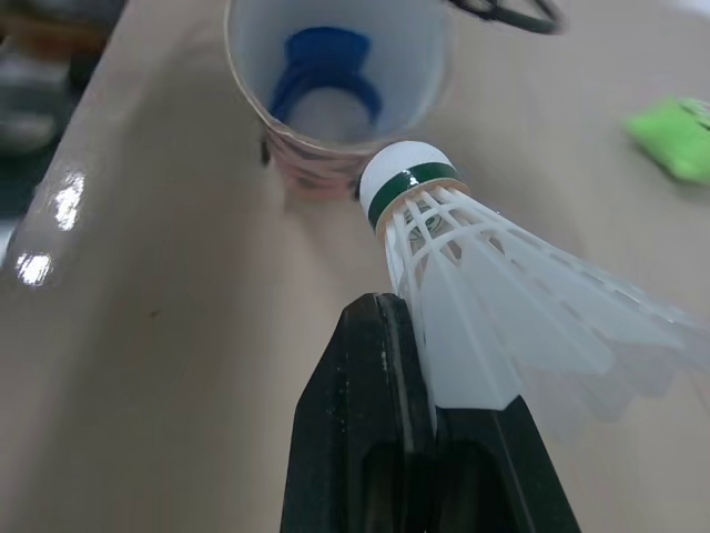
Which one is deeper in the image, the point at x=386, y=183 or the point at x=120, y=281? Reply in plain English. Checking the point at x=120, y=281 against the point at x=386, y=183, the farther from the camera turns out to be the point at x=120, y=281.
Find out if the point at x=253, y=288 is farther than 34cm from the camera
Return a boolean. False
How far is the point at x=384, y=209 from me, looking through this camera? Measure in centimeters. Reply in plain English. The camera is separated from the point at x=384, y=209 by 10.1cm.
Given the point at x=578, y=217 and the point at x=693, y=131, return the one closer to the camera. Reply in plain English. Of the point at x=578, y=217 and the point at x=693, y=131, the camera is closer to the point at x=578, y=217.
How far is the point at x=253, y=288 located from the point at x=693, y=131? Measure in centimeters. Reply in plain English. Taking depth into account, the point at x=253, y=288 and the point at x=693, y=131 are 37.9cm apart.
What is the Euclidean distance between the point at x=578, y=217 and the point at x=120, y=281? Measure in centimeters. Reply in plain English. Taking depth into account, the point at x=578, y=217 and the point at x=120, y=281 are 28.8cm apart.
